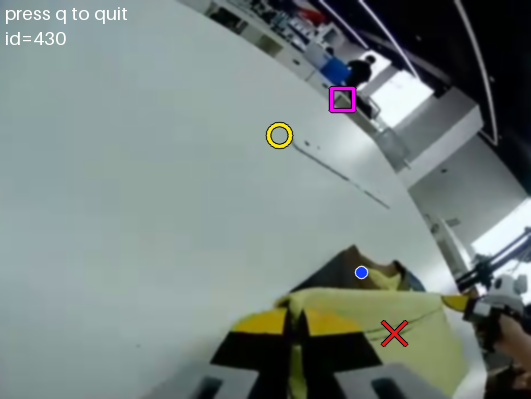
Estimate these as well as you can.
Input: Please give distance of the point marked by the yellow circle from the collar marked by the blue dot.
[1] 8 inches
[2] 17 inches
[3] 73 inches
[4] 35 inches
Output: [1] 8 inches
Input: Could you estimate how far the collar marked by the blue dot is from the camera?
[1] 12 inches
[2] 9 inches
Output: [2] 9 inches
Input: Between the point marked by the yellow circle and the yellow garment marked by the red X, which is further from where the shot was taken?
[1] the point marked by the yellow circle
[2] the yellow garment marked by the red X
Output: [1] the point marked by the yellow circle
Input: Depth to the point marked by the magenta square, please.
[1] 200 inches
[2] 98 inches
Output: [2] 98 inches
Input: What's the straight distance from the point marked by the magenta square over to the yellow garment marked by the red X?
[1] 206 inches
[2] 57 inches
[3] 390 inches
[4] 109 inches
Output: [4] 109 inches
